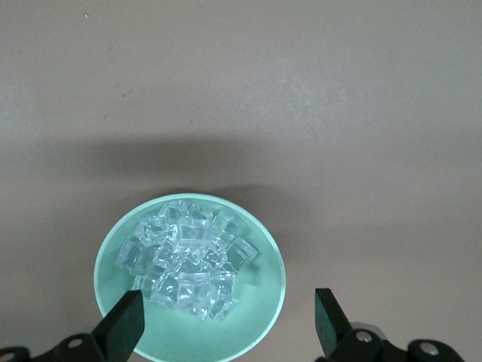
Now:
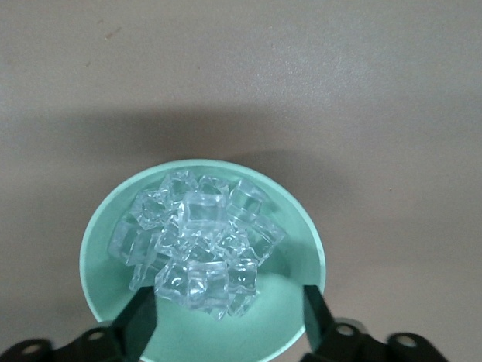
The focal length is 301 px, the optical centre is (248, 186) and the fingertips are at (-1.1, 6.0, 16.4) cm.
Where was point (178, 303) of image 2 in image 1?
[169, 306]
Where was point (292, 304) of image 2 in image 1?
[262, 309]
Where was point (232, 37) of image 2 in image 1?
[218, 98]
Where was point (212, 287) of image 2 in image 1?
[198, 293]
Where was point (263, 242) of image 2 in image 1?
[239, 258]
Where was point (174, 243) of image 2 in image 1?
[168, 258]
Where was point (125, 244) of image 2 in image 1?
[129, 258]
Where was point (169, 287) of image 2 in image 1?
[162, 294]
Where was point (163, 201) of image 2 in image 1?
[160, 224]
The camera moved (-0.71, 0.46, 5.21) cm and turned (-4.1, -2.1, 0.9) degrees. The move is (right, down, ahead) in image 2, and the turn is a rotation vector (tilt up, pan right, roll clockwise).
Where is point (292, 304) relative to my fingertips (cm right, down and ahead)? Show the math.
In image 1: (262, 309)
Lens distortion: small
Without the rotation = (262, 309) rotated by (4.1, 2.1, -0.9) degrees = (274, 284)
Shift in y = 284 - 304 = -20 px
Pixels from centre = 284 - 186 = 98 px
Depth = (focal length · move down - pixels from centre · move ahead) / shift = (301 · 0.46 - 98 · 5.21) / (-20) = (138.46 - 510.58) / (-20) = -372.12 / (-20) = 18.6 cm
Right of the camera = (x - centre x) · depth / focal length = (292 - 248) · 18.6 / 301 = 2.7 cm
Down from the camera = (y - centre y) · depth / focal length = (304 - 186) · 18.6 / 301 = 7.3 cm
From the fingertips = (right, down, depth) - fingertips = (2.7, 7.3, 18.6) - (-1.1, 6.0, 16.4) = (3.8, 1.3, 2.2) cm
Between the fingers? no
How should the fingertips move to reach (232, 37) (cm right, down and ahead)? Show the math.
In image 1: (218, 98)
Lens distortion: small
Without the rotation = (218, 98) rotated by (4.1, 2.1, -0.9) degrees = (227, 75)
Shift in y = 75 - 37 = 38 px
Pixels from centre = 75 - 186 = -111 px
Depth = (focal length · move down - pixels from centre · move ahead) / shift = (301 · 0.46 - (-111) · 5.21) / 38 = (138.46 - (-578.31)) / 38 = 716.77 / 38 = 18.9 cm
Right of the camera = (x - centre x) · depth / focal length = (232 - 248) · 18.9 / 301 = -1.0 cm
Down from the camera = (y - centre y) · depth / focal length = (37 - 186) · 18.9 / 301 = -9.4 cm
From the fingertips = (right, down, depth) - fingertips = (-1.0, -9.4, 18.9) - (-1.1, 6.0, 16.4) = (0.1, -15.4, 2.5) cm
Between the fingers? no
